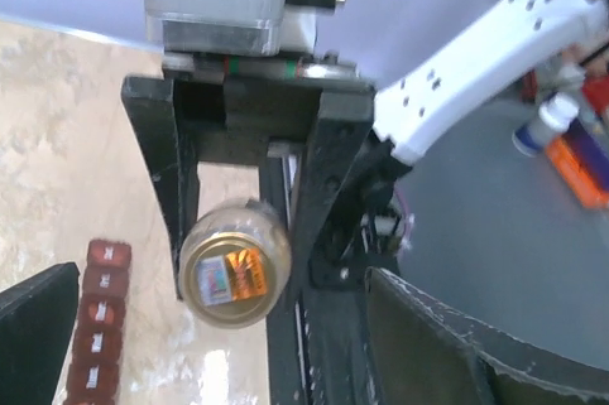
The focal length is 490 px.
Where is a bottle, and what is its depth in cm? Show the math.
Position in the image: (555, 116)
Endpoints: (535, 114), (558, 136)
Size in pixels = sqrt((558 - 535)^2 + (136 - 114)^2) = 32 px
Actual size ≈ 4.6 cm
Depth = focal length * actual size / size in pixels = 490 * 4.6 / 32 = 70.4 cm
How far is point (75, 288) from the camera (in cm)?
14.5
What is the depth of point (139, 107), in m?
0.198
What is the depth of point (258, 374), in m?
0.460
